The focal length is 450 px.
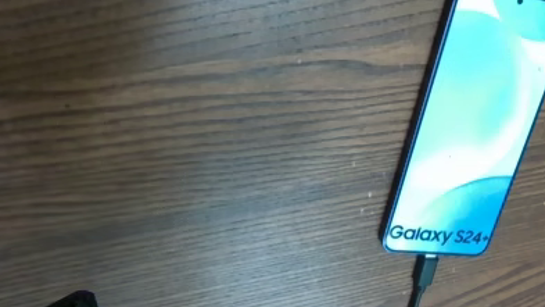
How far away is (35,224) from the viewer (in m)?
0.228

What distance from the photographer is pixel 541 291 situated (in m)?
0.312

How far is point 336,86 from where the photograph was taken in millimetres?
229

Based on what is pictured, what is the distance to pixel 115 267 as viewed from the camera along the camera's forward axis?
0.244 metres

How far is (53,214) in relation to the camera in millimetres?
228

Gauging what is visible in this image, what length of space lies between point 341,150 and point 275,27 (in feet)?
0.243

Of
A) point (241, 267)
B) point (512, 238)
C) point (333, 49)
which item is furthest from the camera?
point (512, 238)

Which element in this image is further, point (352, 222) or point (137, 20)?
point (352, 222)

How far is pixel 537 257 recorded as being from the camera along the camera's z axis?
0.299m

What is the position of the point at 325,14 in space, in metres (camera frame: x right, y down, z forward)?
(0.026, -0.067, 0.216)

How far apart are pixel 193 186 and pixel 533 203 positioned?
21.8cm

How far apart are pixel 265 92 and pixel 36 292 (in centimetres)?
15.4

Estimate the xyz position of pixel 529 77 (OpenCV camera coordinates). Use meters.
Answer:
(0.143, -0.043, 0.237)

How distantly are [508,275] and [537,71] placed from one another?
0.148 metres

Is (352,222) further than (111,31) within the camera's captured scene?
Yes

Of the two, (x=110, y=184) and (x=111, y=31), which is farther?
(x=110, y=184)

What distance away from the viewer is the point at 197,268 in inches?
9.96

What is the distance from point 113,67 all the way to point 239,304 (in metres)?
0.148

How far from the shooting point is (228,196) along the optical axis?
241 millimetres

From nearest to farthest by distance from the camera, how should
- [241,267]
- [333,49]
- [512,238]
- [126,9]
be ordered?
1. [126,9]
2. [333,49]
3. [241,267]
4. [512,238]

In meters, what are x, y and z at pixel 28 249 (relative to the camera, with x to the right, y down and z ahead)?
(-0.118, 0.047, 0.232)

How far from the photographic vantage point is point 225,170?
235 mm

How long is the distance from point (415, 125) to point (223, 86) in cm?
10.7
